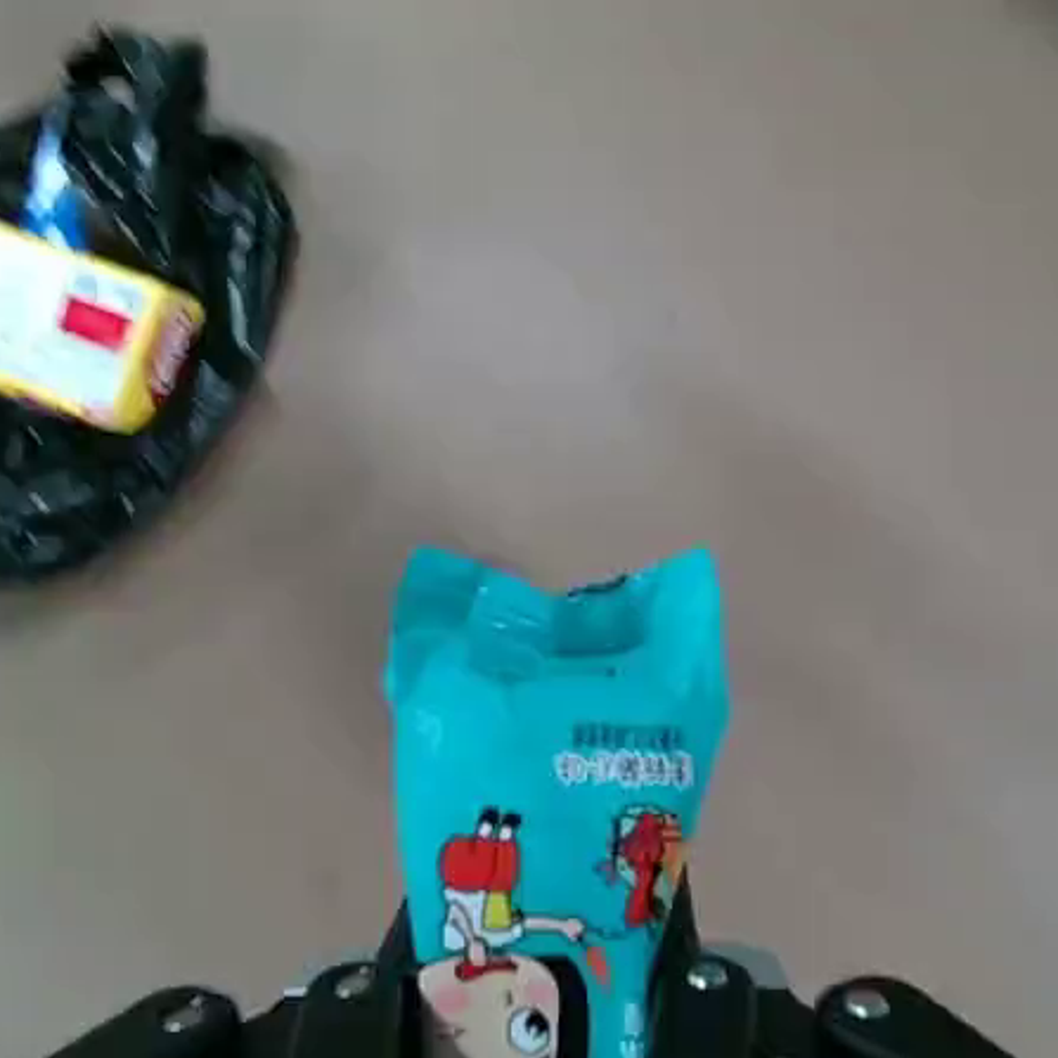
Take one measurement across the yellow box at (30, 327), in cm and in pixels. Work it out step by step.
Physical span ~ 9.7 cm
Endpoints: (6, 395), (59, 250)
Span in the image = sqrt((59 - 6)**2 + (395 - 250)**2) = 154 px
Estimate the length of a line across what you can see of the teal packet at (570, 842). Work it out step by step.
Physical span ~ 3.7 cm
Endpoints: (399, 841), (688, 844)
Span in the image = sqrt((688 - 399)**2 + (844 - 841)**2) = 289 px
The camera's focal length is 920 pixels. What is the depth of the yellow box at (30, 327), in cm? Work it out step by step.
Depth = focal length * physical span / span in the image = 920 * 9.7 / 154 = 57.9 cm
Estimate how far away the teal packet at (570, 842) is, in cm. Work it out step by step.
Depth = focal length * physical span / span in the image = 920 * 3.7 / 289 = 11.8 cm
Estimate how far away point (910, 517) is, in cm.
50.8
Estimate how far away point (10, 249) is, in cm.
57.1
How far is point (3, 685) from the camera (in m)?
0.628
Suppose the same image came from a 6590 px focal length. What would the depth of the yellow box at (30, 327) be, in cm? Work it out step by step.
Depth = focal length * physical span / span in the image = 6590 * 9.7 / 154 = 415.1 cm
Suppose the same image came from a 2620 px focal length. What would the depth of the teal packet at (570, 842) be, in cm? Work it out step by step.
Depth = focal length * physical span / span in the image = 2620 * 3.7 / 289 = 33.5 cm
